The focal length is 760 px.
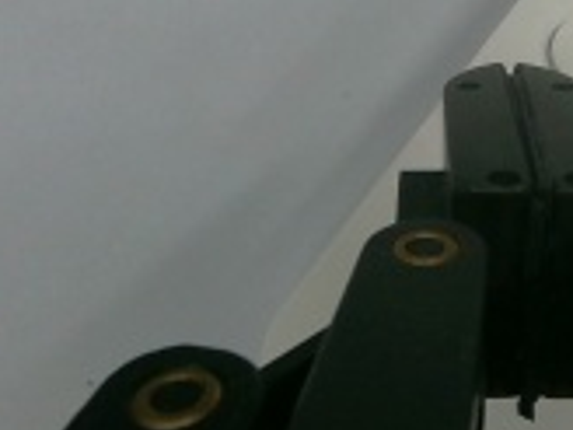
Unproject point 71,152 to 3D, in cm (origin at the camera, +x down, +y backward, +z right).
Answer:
(-1.5, -18.7, -4.7)

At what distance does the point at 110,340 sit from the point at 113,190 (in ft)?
0.11

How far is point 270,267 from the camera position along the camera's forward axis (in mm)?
174

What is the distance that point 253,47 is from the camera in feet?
0.60

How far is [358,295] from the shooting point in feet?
0.23

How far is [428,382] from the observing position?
60 mm

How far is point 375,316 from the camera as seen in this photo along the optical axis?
6.9 centimetres

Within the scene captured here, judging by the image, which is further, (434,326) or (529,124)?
(529,124)

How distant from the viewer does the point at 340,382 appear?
0.06m

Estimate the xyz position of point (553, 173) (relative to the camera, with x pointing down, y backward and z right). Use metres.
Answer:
(-0.005, -0.083, 0.031)

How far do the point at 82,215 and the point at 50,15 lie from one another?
1.93 inches

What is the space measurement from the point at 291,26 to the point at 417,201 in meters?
0.10

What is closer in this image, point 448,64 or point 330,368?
point 330,368

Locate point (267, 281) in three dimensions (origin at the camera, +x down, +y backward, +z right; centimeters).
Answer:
(1.4, -17.4, -0.3)

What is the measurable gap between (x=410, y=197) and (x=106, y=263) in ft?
0.34

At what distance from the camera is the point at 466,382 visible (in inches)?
2.35

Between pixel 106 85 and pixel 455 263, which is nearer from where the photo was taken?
pixel 455 263

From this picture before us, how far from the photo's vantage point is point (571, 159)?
0.282 feet

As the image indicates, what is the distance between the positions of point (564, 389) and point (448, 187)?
0.03 metres

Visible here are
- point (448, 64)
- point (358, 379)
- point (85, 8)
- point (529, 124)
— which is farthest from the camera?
point (85, 8)

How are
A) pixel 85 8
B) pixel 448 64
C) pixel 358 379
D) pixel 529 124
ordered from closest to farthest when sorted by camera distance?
pixel 358 379
pixel 529 124
pixel 448 64
pixel 85 8

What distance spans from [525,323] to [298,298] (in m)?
0.06

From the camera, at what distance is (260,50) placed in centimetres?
18.1
